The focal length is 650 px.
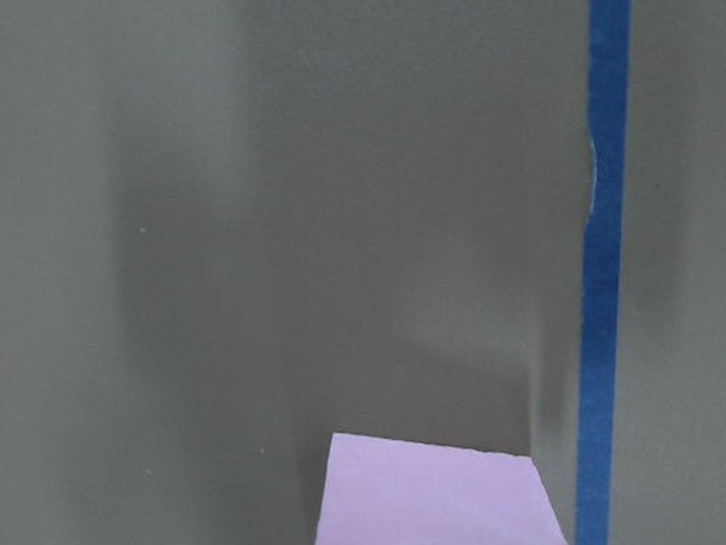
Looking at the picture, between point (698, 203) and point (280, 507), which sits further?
point (280, 507)

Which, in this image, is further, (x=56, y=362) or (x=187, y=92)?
(x=56, y=362)

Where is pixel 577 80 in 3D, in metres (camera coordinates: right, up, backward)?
(0.056, 0.050, -0.174)

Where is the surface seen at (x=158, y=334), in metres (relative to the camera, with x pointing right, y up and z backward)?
(-0.062, -0.019, -0.195)

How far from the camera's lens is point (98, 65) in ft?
0.579

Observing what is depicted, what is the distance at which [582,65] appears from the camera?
17.3 cm

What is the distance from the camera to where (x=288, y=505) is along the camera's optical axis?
208 millimetres

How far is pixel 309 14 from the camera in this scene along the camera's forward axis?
17.2 centimetres

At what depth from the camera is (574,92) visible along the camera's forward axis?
0.574 ft

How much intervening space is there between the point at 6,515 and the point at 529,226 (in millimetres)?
191

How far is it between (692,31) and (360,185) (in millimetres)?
94

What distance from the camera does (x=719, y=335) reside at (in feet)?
0.621

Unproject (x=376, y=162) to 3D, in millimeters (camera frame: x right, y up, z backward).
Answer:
(4, 30, -181)

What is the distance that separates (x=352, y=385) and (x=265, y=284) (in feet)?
0.131

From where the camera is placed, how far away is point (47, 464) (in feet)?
0.677

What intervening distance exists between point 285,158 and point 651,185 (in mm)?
100

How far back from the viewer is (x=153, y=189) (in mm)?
185

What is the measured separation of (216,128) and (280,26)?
1.26 inches

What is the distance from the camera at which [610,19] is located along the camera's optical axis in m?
0.170

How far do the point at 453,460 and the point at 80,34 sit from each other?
158mm
